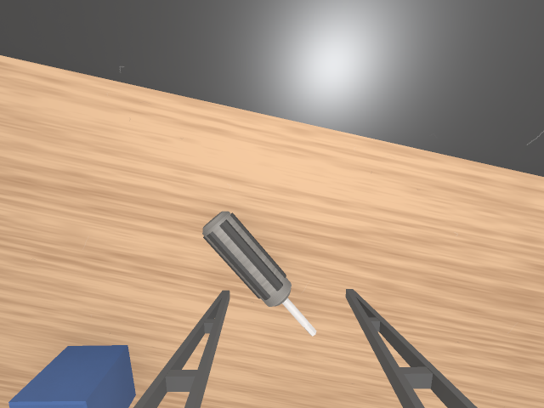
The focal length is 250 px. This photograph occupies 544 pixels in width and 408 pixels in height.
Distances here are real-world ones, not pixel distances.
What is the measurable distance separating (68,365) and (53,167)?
0.141m

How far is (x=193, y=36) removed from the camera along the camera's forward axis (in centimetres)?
15.5

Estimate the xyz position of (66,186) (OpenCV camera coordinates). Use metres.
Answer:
(-0.141, -0.012, 0.173)

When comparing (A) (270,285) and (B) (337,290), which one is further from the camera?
(B) (337,290)

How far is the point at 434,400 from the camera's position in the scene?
208 mm

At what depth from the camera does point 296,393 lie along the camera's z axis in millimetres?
208

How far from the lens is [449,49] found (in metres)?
0.156

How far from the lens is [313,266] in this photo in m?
0.184

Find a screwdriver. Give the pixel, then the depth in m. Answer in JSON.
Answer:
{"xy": [252, 263], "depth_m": 0.160}

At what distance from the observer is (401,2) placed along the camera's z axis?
151 mm

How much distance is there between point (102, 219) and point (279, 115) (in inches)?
5.64

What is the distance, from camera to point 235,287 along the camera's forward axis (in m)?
0.188

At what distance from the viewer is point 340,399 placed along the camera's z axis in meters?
0.209

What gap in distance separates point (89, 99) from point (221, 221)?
0.116m

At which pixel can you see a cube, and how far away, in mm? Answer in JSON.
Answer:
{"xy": [82, 380], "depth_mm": 168}

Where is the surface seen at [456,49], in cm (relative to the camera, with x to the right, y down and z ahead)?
(11.4, -9.5, 15.6)

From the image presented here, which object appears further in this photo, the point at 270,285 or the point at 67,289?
the point at 67,289

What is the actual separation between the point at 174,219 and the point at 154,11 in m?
0.130

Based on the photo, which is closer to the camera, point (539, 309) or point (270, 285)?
point (270, 285)
